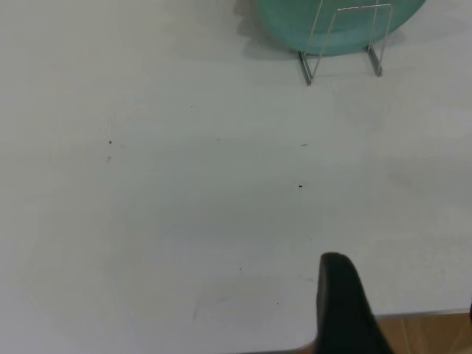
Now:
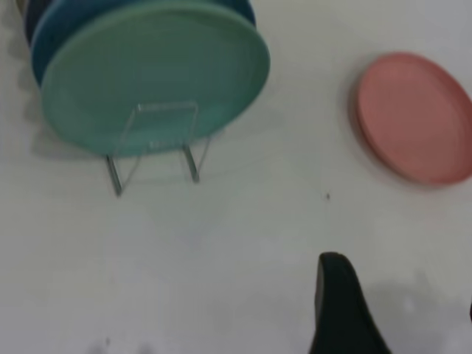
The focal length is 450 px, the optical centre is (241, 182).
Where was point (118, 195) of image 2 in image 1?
[308, 84]
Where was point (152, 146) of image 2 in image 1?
[338, 45]
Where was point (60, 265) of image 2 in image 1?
[262, 132]
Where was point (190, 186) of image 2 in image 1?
[373, 80]
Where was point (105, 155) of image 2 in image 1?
[298, 55]
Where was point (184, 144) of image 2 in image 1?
[366, 43]
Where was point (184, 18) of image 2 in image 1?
out of view
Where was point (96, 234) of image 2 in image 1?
[290, 113]
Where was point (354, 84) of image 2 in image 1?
out of view
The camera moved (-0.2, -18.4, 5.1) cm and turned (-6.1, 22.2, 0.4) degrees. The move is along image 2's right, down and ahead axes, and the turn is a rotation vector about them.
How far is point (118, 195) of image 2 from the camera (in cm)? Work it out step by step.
In image 1: (308, 84)
Lens distortion: small
With the camera's turn undone = (308, 84) rotated by (6.1, -22.2, -0.4) degrees = (129, 30)
Shift in y = 30 - 195 = -165 px
Pixels from centre = 30 - 182 = -152 px
Depth = (focal length × move down - pixels from centre × move ahead) / shift = (450 × (-18.4) - (-152) × 5.1) / (-165) = (-8280 - (-775.2)) / (-165) = -7504.8 / (-165) = 45.5 cm
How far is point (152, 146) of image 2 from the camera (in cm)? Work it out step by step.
In image 1: (338, 45)
Lens distortion: small
With the camera's turn undone = (338, 45) rotated by (6.1, -22.2, -0.4) degrees = (160, -9)
Shift in y = -9 - 146 = -155 px
Pixels from centre = -9 - 182 = -191 px
Depth = (focal length × move down - pixels from centre × move ahead) / shift = (450 × (-18.4) - (-191) × 5.1) / (-155) = (-8280 - (-974.1)) / (-155) = -7305.9 / (-155) = 47.1 cm
